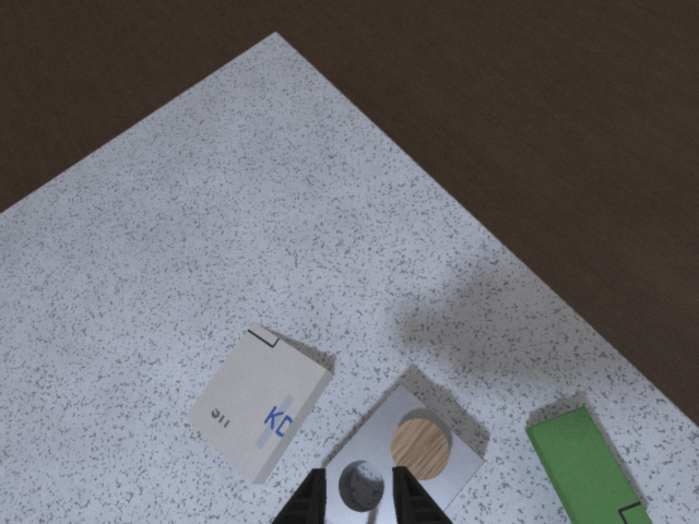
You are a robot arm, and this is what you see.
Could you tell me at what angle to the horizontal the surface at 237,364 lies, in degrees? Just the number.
15
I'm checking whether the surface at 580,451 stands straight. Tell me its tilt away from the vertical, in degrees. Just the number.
90
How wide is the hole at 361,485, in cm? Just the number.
3
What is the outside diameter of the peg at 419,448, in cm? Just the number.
3
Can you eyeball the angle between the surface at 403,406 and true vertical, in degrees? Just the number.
90
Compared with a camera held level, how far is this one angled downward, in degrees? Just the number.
62
